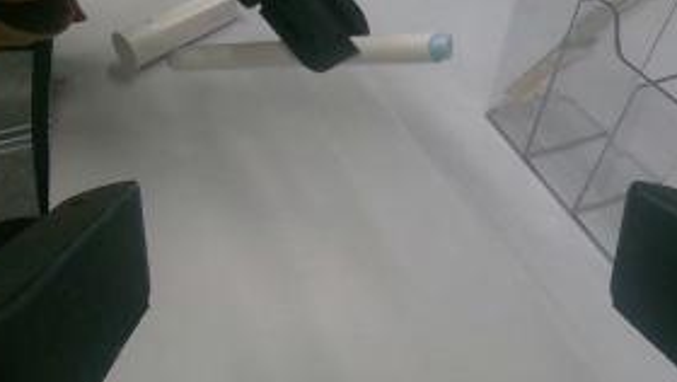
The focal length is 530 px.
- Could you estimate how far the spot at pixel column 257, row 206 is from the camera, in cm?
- 26.4 cm
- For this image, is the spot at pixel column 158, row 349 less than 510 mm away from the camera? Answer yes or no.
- yes
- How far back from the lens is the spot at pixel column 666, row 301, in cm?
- 8.1 cm
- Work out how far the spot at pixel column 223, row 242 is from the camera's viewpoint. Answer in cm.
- 24.9 cm
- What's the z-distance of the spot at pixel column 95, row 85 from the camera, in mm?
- 325 mm
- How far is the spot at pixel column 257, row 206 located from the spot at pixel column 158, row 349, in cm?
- 8.3 cm
